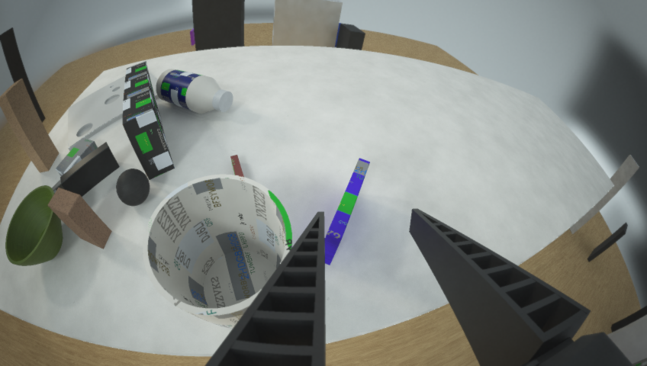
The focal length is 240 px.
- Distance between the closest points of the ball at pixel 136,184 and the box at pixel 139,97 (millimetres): 7
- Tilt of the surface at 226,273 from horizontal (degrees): 0
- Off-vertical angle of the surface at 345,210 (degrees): 90
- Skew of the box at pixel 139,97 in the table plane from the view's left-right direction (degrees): 52
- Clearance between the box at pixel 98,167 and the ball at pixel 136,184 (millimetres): 56
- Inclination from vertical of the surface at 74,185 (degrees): 0
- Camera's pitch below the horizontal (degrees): 49
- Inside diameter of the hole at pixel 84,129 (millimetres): 38
